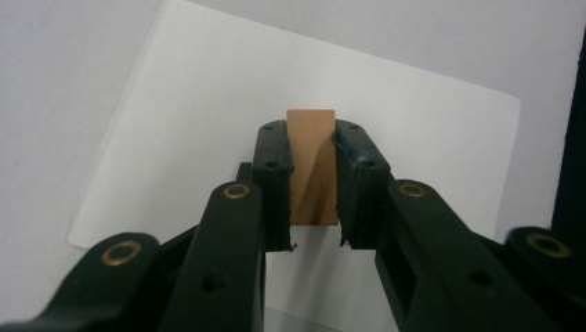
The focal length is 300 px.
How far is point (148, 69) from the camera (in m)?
0.12
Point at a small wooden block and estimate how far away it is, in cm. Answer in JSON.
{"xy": [310, 122], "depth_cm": 10.1}
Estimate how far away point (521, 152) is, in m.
0.12
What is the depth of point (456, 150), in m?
0.12
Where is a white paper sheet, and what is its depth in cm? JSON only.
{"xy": [227, 71], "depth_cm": 11.9}
